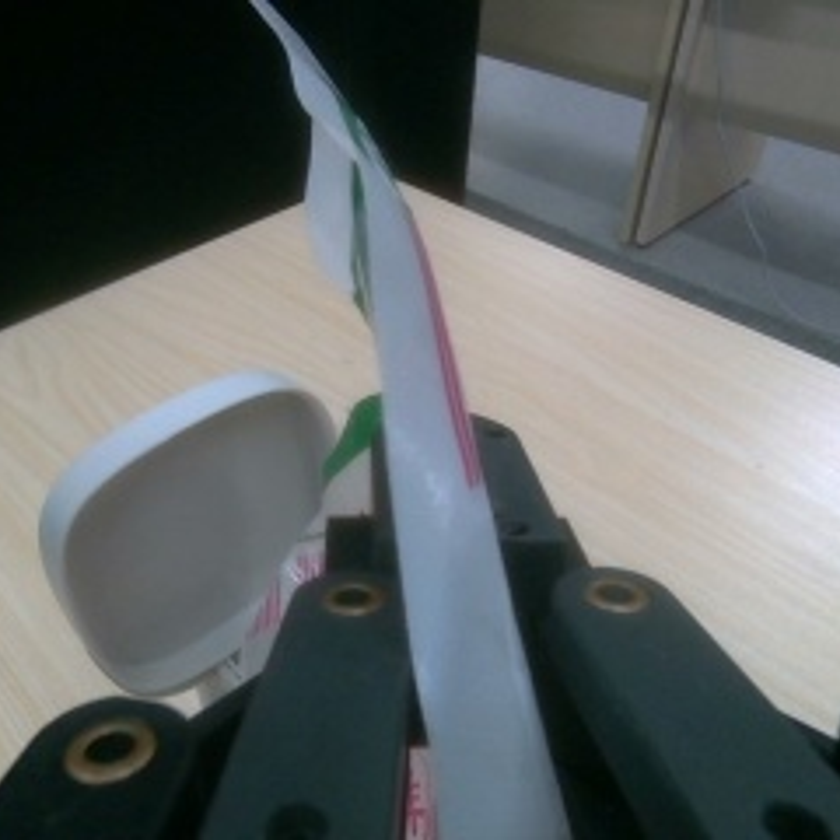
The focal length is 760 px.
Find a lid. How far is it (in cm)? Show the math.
Position in the image: (180, 509)
Edges: (71, 614), (331, 429)
Size in pixels = √((331 − 71)² + (614 − 429)²) = 319 px
Real size ≈ 7.2 cm
Distance = focal length × real size / size in pixels = 760 × 7.2 / 319 = 17.2 cm
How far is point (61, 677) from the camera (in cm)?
31.4
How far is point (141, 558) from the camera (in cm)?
16.6
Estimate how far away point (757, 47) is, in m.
1.444
